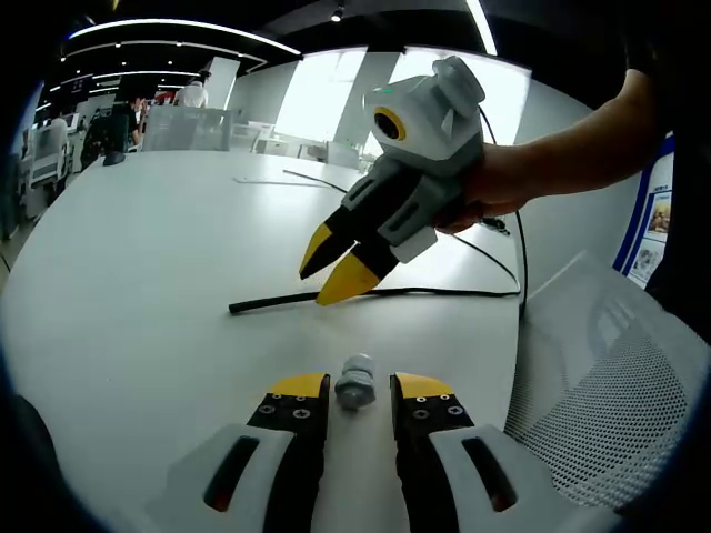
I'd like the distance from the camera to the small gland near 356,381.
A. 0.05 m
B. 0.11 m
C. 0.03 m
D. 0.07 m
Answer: B
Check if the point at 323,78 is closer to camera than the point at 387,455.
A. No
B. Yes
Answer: A
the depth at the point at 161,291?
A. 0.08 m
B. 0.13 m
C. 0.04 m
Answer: B
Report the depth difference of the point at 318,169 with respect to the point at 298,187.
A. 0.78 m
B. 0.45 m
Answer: B
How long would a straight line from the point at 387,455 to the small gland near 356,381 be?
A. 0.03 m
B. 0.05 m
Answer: B
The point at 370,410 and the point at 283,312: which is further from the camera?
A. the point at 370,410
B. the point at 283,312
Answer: B
